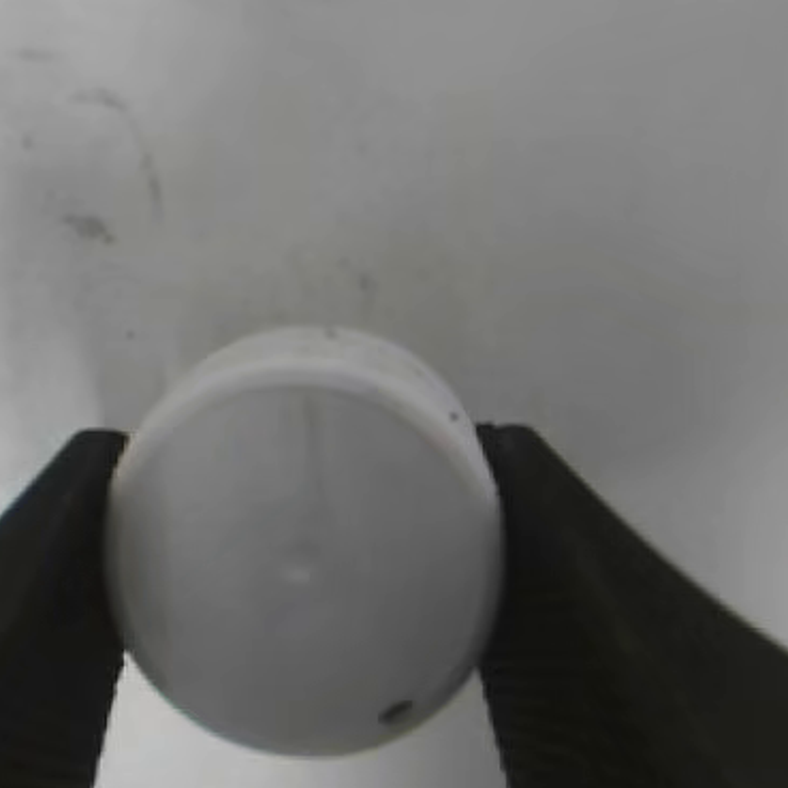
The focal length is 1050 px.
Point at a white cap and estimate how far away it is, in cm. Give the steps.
Position in the image: (306, 537)
Opposite edges: (107, 542), (502, 542)
Span in pixels = 502 - 107 = 395 px
Physical span ≈ 3.8 cm
Distance = focal length * physical span / span in pixels = 1050 * 3.8 / 395 = 10.1 cm
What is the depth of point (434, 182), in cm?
11.4
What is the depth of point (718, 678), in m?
0.07
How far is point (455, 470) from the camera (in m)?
0.10
